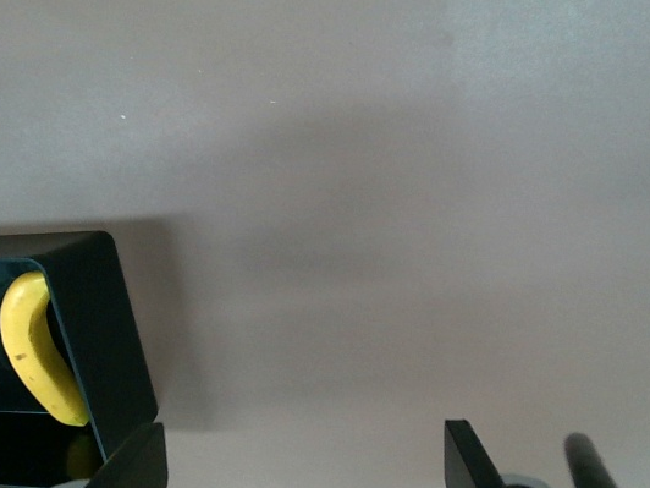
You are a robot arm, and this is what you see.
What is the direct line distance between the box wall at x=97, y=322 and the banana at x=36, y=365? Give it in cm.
9.6 cm

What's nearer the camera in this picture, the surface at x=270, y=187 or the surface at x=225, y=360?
the surface at x=270, y=187

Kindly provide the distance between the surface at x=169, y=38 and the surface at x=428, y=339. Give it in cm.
34.5 cm

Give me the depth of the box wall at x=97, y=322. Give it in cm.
42.6 cm

